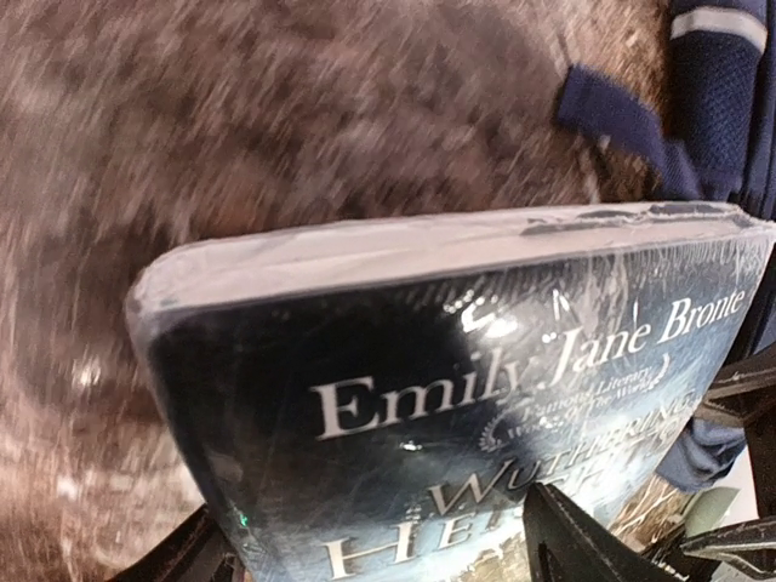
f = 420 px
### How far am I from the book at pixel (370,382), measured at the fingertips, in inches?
2.2 inches

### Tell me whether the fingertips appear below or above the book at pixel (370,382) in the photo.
below

